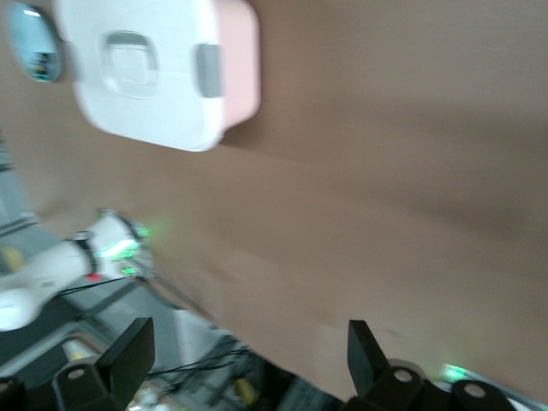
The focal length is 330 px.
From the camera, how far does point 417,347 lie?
0.62 meters

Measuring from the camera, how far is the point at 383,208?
0.55 metres

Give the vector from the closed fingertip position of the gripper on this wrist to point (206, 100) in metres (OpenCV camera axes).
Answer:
(-0.085, -0.206, 0.291)

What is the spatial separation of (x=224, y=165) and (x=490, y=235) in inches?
19.25

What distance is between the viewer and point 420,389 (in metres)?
0.10

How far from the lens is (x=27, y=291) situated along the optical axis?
0.75 metres

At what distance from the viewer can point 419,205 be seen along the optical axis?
1.679 ft

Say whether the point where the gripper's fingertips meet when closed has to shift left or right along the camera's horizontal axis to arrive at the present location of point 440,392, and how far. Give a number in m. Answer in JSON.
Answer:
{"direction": "right", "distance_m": 0.063}

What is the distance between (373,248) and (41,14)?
963 mm

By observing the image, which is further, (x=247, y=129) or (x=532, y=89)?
(x=247, y=129)

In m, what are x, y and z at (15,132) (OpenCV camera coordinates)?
(-0.930, -0.267, 1.172)

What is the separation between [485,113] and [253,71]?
1.134ft

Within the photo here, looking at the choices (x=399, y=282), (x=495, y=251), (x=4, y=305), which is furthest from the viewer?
(x=4, y=305)

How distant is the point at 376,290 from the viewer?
62.1cm

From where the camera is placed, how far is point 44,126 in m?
1.04

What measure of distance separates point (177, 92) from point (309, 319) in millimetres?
547

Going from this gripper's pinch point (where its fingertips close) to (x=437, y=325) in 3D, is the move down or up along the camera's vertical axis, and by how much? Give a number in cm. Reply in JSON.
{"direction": "down", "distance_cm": 15.1}

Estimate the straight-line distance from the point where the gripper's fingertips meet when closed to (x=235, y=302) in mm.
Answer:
741

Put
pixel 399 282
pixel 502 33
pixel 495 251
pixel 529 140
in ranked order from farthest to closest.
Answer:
pixel 399 282 → pixel 495 251 → pixel 529 140 → pixel 502 33

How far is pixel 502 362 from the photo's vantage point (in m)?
0.55

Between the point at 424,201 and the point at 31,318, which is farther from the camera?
the point at 31,318

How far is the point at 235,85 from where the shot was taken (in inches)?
19.77

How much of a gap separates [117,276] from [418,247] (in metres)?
0.89

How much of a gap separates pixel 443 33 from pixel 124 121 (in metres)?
0.50

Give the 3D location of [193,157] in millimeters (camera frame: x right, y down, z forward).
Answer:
(-182, -110, 735)

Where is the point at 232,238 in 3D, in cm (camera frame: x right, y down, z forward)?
(-10.2, 7.4, 77.6)
